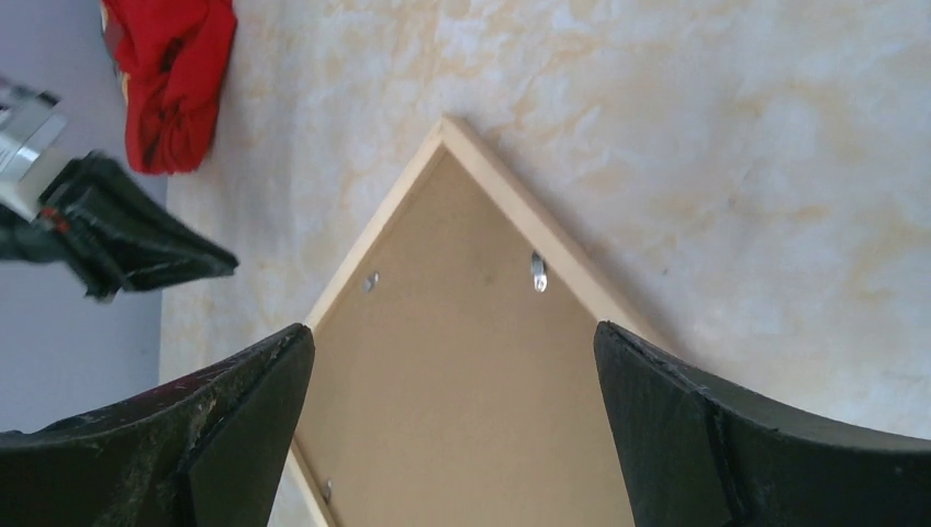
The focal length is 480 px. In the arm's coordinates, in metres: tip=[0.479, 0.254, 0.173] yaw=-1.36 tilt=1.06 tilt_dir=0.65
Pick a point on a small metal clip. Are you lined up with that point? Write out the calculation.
Small metal clip: pixel (538, 266)
Going straight down, the gripper lands at: (609, 313)
Gap right in the image ~ -0.048 m
Gap up in the image ~ 0.028 m
Image right, in the arm's axes = (cos(yaw), sin(yaw)) = (cos(-1.36), sin(-1.36)) = (0.209, -0.978)
Image up, in the arm's axes = (-sin(yaw), cos(yaw)) = (0.978, 0.209)
Move = gap right * image right + gap up * image up = -0.048 * (0.209, -0.978) + 0.028 * (0.978, 0.209) = (0.017, 0.053) m
Target = tip + move = (0.479, 0.254) + (0.017, 0.053) = (0.496, 0.307) m
Length of the move = sqrt(0.017**2 + 0.053**2) = 0.056 m
Lined up (within 0.02 m)? 0.056 >= 0.02, so no
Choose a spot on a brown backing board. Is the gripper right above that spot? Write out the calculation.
Brown backing board: pixel (453, 433)
Going straight down, the gripper lands at: (609, 313)
Gap right in the image ~ -0.122 m
Gap up in the image ~ -0.091 m
Image right, in the arm's axes = (cos(yaw), sin(yaw)) = (cos(-1.36), sin(-1.36)) = (0.209, -0.978)
Image up, in the arm's axes = (-sin(yaw), cos(yaw)) = (0.978, 0.209)
Move = gap right * image right + gap up * image up = -0.122 * (0.209, -0.978) + (-0.091) * (0.978, 0.209) = (-0.114, 0.100) m
Target = tip + move = (0.479, 0.254) + (-0.114, 0.100) = (0.365, 0.354) m
Length of the move = sqrt((-0.114)**2 + 0.100**2) = 0.152 m
Lined up (within 0.02 m)? 0.152 >= 0.02, so no
